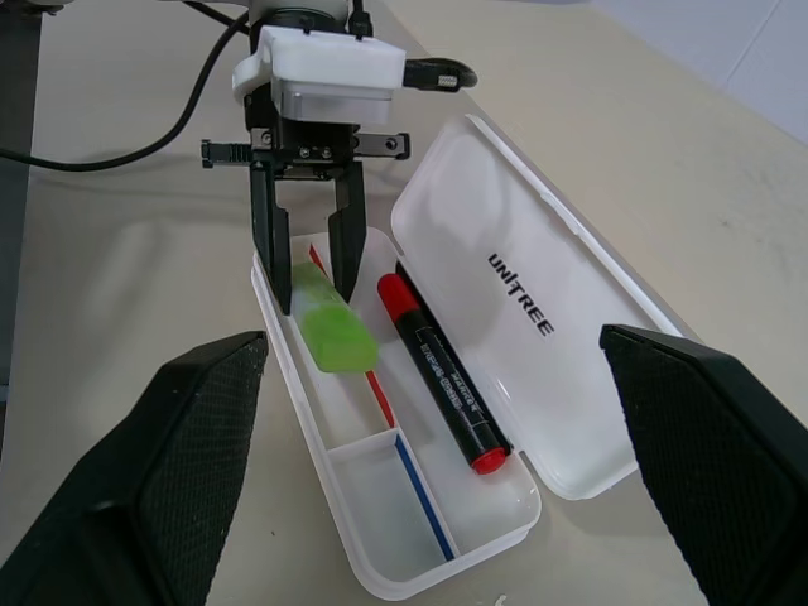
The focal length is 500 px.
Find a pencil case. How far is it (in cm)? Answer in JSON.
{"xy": [505, 316], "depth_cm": 25.0}
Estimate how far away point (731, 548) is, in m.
0.06
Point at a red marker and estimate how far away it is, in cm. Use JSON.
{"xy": [434, 370], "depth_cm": 25.4}
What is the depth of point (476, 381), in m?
0.26
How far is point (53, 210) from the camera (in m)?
0.30
